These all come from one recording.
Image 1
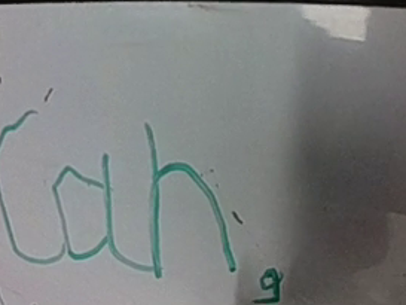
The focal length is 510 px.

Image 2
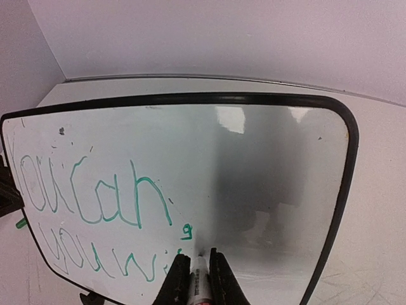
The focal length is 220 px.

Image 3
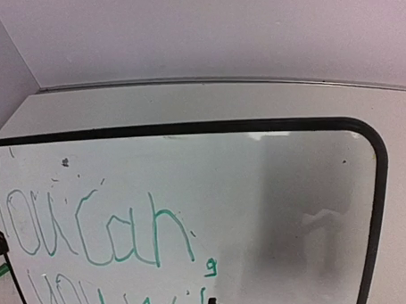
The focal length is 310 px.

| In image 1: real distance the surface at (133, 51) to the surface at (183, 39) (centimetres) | 1.4 |
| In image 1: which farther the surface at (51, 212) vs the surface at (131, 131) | surface at (51, 212) |
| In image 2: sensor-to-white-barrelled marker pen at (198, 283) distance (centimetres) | 7.0 |
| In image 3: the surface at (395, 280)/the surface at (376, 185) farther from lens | surface at (395, 280) |
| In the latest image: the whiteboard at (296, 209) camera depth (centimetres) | 14.3 |
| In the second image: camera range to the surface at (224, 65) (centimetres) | 47.1 |
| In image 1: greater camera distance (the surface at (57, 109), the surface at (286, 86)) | surface at (57, 109) |
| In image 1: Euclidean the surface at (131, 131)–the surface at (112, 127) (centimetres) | 0.6 |
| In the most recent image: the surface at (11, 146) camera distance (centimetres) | 19.7 |
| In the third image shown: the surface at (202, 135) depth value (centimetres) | 15.0 |
